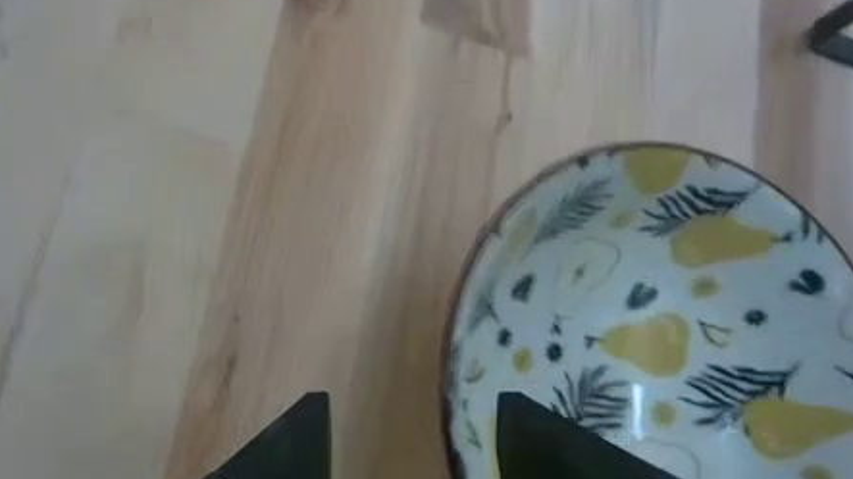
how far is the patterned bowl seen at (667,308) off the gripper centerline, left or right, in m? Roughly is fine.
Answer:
My estimate is 0.08 meters to the right.
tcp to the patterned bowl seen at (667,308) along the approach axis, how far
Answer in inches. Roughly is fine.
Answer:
Estimated 3 inches.
